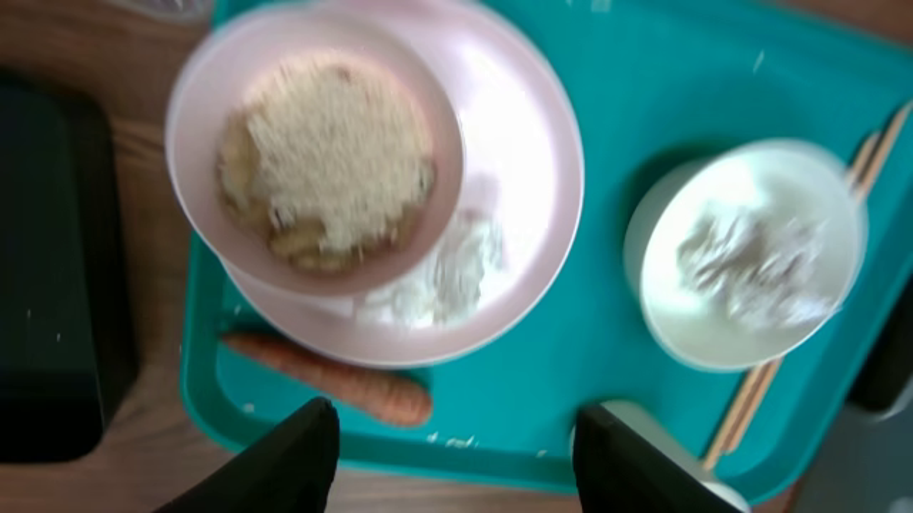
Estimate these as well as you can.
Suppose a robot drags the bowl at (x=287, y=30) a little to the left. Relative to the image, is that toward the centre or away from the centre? Away from the centre
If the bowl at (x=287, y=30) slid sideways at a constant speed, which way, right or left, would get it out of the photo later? Right
